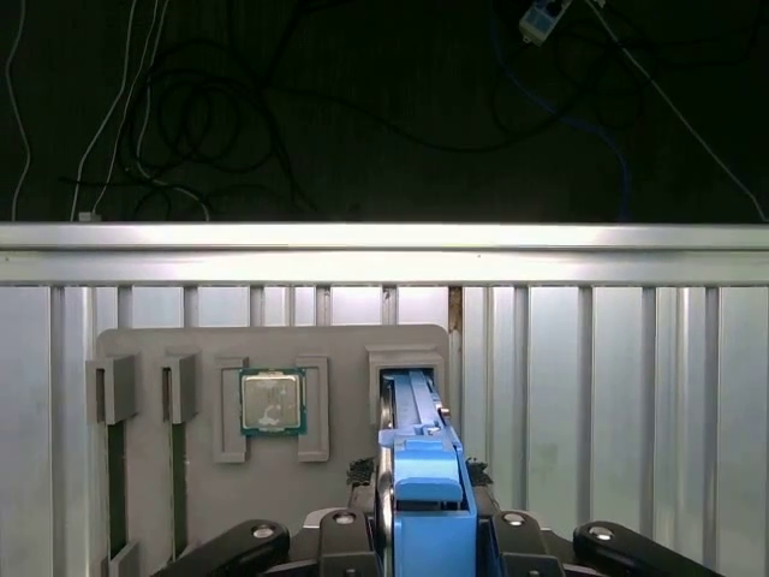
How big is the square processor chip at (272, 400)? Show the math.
Real span ~ 3.6 cm
Opposite edges: (272, 369), (272, 433)
Span in pixels = 433 - 369 = 64 px
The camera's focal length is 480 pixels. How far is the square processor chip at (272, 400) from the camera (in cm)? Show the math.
Depth = focal length * real span / span in pixels = 480 * 3.6 / 64 = 27.0 cm
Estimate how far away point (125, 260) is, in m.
0.283
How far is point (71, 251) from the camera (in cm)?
28.2
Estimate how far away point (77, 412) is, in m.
0.282
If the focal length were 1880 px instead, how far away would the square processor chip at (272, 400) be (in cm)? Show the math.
Depth = focal length * real span / span in pixels = 1880 * 3.6 / 64 = 105.8 cm
